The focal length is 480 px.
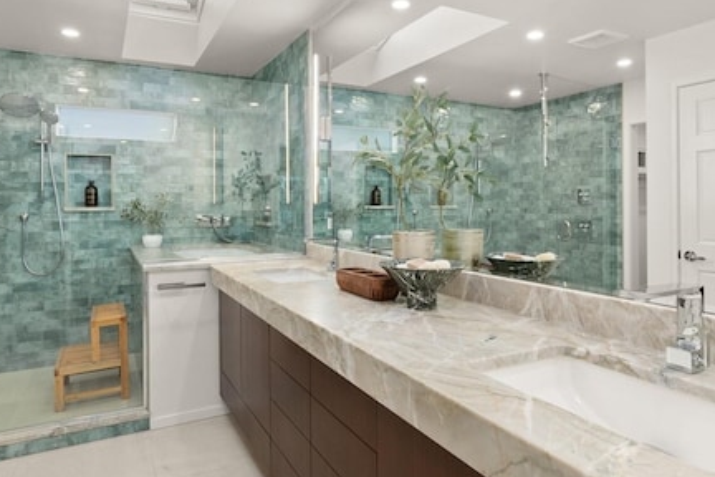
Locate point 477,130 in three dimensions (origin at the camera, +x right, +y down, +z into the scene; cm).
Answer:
(43, -39, 173)

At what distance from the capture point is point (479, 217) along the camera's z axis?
5.86ft

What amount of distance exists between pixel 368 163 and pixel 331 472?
4.63 ft

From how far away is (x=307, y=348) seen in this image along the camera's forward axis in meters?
1.52

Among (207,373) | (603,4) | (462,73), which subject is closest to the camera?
(603,4)

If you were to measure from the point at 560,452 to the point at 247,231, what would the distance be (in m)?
3.68

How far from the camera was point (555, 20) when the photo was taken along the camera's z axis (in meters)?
1.44

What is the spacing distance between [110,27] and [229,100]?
3.87 ft

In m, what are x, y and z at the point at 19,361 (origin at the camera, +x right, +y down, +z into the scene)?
(-2.50, 0.90, 3.55)

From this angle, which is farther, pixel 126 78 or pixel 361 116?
pixel 126 78

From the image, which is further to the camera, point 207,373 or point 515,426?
point 207,373

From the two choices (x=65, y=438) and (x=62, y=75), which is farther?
(x=62, y=75)

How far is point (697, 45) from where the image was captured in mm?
1051

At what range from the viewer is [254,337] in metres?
2.22

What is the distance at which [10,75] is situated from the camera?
11.1ft

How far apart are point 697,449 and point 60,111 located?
13.6 feet

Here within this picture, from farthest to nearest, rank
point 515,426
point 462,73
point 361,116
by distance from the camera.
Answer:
point 361,116 → point 462,73 → point 515,426

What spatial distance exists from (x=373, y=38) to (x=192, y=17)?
1.87m

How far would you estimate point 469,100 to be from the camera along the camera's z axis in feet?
5.72

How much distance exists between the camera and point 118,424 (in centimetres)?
271

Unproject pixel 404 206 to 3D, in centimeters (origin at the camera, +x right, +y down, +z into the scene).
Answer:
(21, -15, 214)

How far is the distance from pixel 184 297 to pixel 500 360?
85.2 inches

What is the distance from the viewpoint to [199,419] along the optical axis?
9.53 ft
